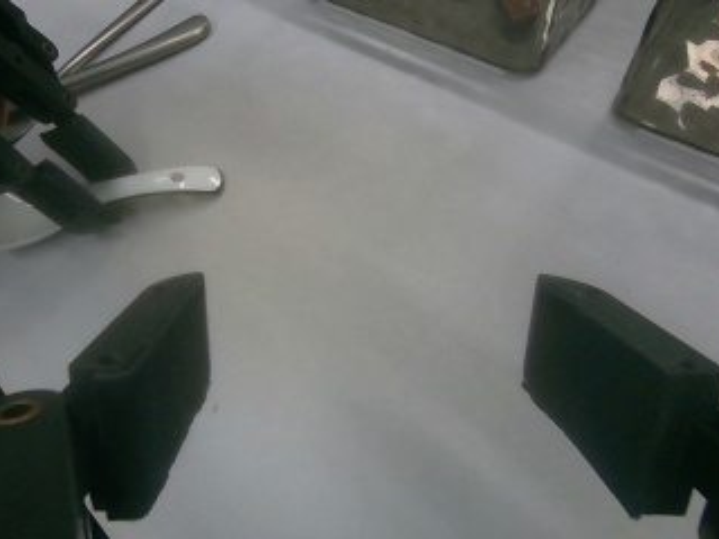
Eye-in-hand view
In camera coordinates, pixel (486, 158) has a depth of 22.5 centimeters.
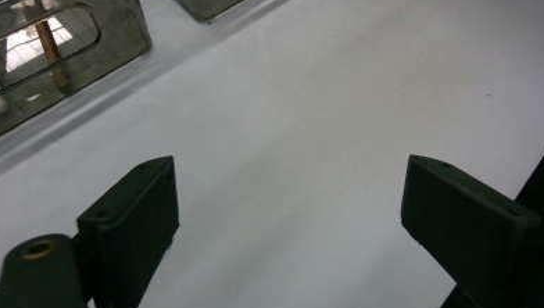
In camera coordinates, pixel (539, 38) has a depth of 29.1 centimeters.
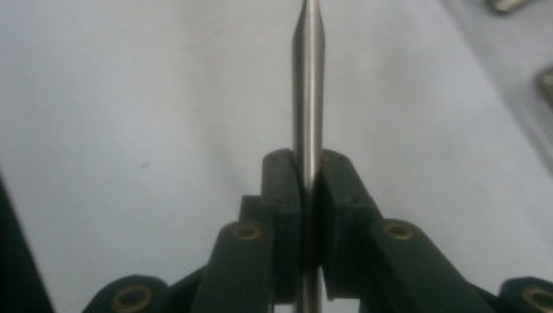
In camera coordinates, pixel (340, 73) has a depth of 17.9 centimeters.
